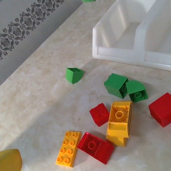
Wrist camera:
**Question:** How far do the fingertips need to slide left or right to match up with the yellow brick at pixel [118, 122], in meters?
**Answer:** 0.033 meters right

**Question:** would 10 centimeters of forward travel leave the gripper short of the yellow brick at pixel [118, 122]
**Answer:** Yes

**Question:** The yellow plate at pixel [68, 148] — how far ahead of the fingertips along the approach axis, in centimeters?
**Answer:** 15.2 centimeters

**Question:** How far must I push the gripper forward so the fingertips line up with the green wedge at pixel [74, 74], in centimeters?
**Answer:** 29.9 centimeters

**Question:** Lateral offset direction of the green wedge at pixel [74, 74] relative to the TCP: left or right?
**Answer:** Left

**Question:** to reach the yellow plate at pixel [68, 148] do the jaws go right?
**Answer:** No

